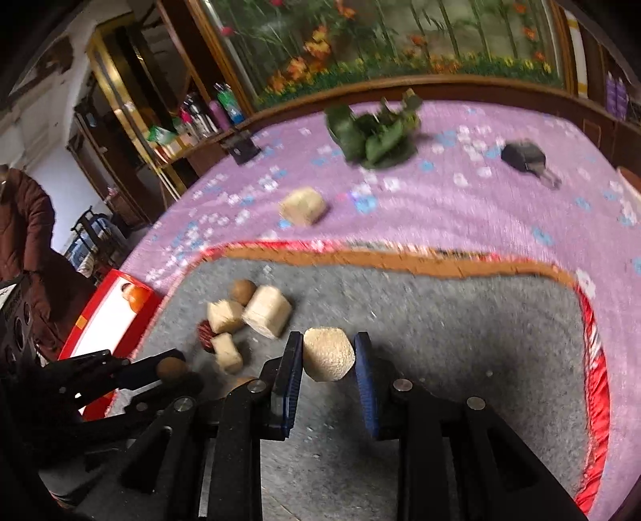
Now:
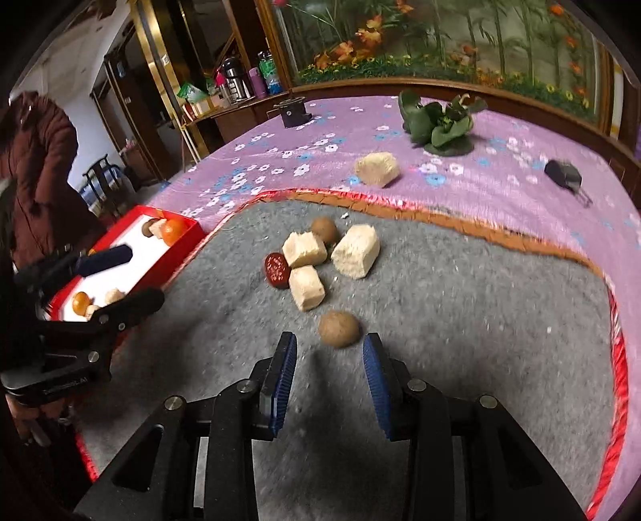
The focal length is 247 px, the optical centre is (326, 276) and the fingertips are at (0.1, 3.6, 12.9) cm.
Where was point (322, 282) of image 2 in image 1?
[238, 348]
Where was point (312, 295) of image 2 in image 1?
[229, 363]
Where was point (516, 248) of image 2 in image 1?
[450, 276]
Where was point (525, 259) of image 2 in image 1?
[461, 287]
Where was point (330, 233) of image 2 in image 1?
[248, 295]
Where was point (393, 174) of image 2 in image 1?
[318, 209]
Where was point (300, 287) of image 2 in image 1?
[218, 357]
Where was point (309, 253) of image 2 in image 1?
[226, 322]
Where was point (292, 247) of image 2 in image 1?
[211, 317]
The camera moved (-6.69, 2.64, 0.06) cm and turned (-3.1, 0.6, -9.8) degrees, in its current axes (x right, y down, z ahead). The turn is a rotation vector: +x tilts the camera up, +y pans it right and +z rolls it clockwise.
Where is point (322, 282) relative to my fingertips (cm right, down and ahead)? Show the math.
Match in image 1: (238, 348)
Lens distortion: small
With the camera's turn undone = (238, 348) rotated by (3.1, -0.6, 9.8) degrees = (226, 318)
Parallax in x = 226 - 322 = -96 px
Pixels from centre = 226 - 326 = -100 px
Depth = (focal length × move right - pixels from centre × move ahead) / parallax = (247 × (-6.69) - (-100) × 0.06) / (-96) = (-1652.43 - (-6)) / (-96) = -1646.43 / (-96) = 17.2 cm
Right of the camera = (x - centre x) × depth / focal length = (322 - 326) × 17.2 / 247 = -0.3 cm
Down from the camera = (y - centre y) × depth / focal length = (282 - 276) × 17.2 / 247 = 0.4 cm
From the fingertips = (right, down, depth) - fingertips = (-0.3, 0.4, 17.2) - (0.1, 3.6, 12.9) = (-0.4, -3.2, 4.3) cm
Between the fingers? no
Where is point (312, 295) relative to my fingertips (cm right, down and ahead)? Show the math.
Match in image 1: (229, 363)
Lens distortion: too large to triangulate
Depth by eye ≈ 15.2 cm
Right of the camera = (x - centre x) × depth / focal length = (312 - 326) × 15.2 / 247 = -0.9 cm
Down from the camera = (y - centre y) × depth / focal length = (295 - 276) × 15.2 / 247 = 1.2 cm
From the fingertips = (right, down, depth) - fingertips = (-0.9, 1.2, 15.2) - (0.1, 3.6, 12.9) = (-1.0, -2.4, 2.3) cm
Between the fingers? no
